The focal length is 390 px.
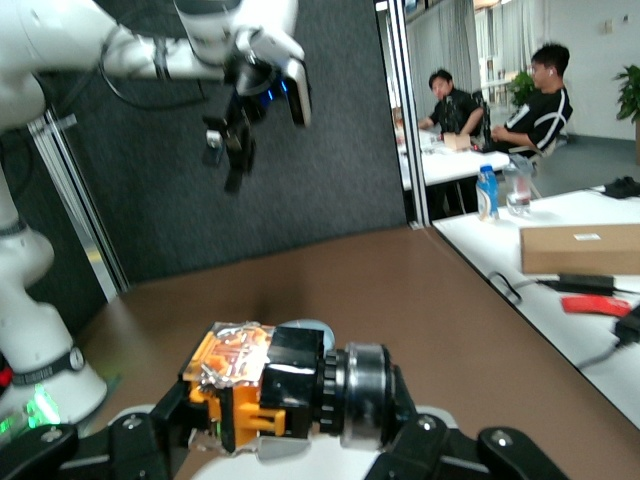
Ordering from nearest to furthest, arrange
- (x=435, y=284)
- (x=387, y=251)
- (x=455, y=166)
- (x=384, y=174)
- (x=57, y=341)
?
(x=57, y=341) → (x=435, y=284) → (x=387, y=251) → (x=384, y=174) → (x=455, y=166)

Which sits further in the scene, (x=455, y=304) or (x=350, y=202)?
(x=350, y=202)

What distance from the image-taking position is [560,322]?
2.618 ft

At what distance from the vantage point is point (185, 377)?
124 mm

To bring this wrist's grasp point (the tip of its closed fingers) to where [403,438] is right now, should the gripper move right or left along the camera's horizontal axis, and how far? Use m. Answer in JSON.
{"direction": "right", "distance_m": 0.033}

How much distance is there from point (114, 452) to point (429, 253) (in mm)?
1192

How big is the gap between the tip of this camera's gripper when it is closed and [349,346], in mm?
42

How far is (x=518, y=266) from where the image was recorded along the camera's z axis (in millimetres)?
1038

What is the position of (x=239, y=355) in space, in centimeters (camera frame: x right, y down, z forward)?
(-2.7, 3.7, 12.6)

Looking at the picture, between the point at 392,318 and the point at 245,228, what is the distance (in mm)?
768

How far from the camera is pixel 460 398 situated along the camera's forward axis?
662 millimetres

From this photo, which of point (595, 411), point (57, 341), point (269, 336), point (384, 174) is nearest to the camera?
point (269, 336)

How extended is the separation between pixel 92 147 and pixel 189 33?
1.084 m

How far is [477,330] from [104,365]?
3.043ft

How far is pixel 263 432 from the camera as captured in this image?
0.119m

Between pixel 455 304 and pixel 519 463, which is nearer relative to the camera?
pixel 519 463

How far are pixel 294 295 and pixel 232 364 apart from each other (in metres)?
1.033

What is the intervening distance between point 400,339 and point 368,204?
0.742 m

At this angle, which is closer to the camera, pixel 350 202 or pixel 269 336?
pixel 269 336

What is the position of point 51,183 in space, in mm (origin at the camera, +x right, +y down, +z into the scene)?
(-932, -201, 1318)

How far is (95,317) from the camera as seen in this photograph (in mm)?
1301

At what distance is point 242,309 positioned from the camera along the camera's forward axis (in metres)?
1.133

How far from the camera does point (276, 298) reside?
3.796 ft

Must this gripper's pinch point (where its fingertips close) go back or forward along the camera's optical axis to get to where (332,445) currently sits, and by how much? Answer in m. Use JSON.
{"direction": "forward", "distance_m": 0.274}

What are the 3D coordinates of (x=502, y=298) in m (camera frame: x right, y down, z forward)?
(0.427, 0.135, 0.914)

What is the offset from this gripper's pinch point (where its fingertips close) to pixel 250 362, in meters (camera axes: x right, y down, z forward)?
(-0.012, -0.021, -0.040)

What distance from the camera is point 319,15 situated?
4.225 feet
